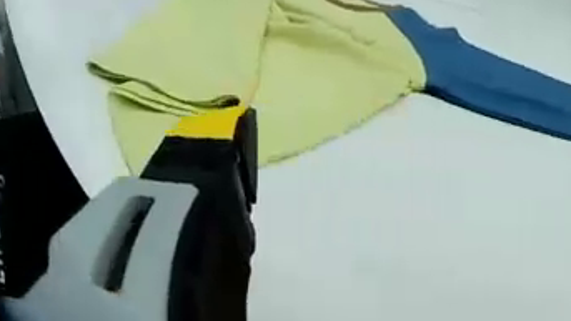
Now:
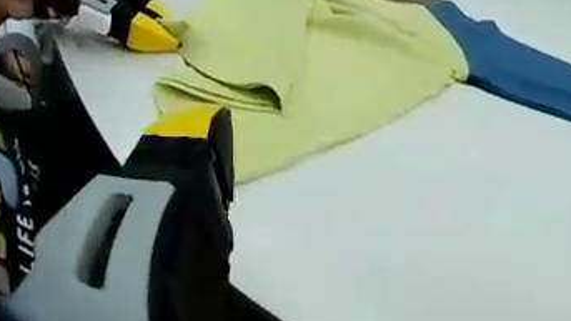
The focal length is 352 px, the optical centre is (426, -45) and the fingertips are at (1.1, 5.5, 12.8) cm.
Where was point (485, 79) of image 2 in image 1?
[443, 88]
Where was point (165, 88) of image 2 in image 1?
[118, 99]
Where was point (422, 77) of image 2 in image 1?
[378, 86]
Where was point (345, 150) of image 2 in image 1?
[300, 160]
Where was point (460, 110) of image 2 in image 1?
[417, 120]
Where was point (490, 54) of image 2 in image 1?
[450, 62]
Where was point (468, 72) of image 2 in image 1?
[426, 81]
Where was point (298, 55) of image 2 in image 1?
[252, 65]
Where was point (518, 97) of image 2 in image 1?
[478, 106]
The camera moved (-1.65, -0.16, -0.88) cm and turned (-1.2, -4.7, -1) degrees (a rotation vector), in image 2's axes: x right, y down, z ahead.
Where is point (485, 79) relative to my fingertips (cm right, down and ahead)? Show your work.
Match in image 1: (443, 88)
Lens distortion: too large to triangulate
Depth: about 31.3 cm
Right of the camera: about 5.5 cm
Down from the camera: about 11.6 cm
From the fingertips = (right, down, depth) - fingertips = (5.5, 11.6, 31.3) - (1.1, 5.5, 12.8) = (4.4, 6.1, 18.5) cm
Would the fingertips close on that exact spot? no
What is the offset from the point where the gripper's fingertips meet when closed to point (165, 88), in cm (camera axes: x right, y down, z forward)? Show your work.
Match in image 1: (118, 99)
Lens distortion: too large to triangulate
Depth: about 18.9 cm
Right of the camera: about -18.9 cm
Down from the camera: about 9.7 cm
From the fingertips = (right, down, depth) - fingertips = (-18.9, 9.7, 18.9) - (1.1, 5.5, 12.8) = (-20.0, 4.2, 6.1) cm
Would the fingertips close on that exact spot? no
